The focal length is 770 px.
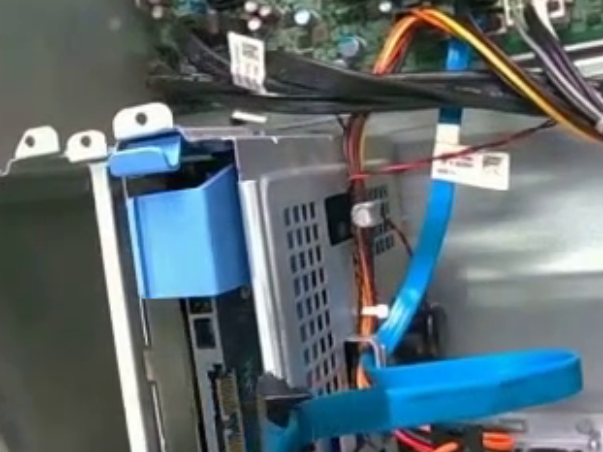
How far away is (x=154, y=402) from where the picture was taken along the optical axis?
7.97 inches

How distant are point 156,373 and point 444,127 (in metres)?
0.12

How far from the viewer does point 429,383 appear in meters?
0.15

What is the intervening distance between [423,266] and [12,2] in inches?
6.28

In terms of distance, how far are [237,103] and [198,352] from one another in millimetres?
108

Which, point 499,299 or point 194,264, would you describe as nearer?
point 194,264

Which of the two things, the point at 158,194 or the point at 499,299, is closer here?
the point at 158,194

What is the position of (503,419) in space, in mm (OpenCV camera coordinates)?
(82, 79, 322)

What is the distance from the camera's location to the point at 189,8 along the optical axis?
0.33 meters

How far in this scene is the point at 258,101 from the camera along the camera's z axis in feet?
0.86

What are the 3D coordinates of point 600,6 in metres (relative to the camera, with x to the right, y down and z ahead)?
(0.104, -0.077, 0.272)

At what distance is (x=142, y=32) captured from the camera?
0.33 m

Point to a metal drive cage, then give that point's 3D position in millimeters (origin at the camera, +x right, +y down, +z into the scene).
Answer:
(301, 268), at (0, 12, 216)

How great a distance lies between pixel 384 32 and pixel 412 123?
40mm

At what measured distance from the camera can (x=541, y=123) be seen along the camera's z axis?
0.25 metres

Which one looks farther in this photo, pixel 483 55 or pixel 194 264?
pixel 483 55

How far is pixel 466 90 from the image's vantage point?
0.24 m

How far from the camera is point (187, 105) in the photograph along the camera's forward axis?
1.089 feet

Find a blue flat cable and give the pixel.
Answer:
(466,392)
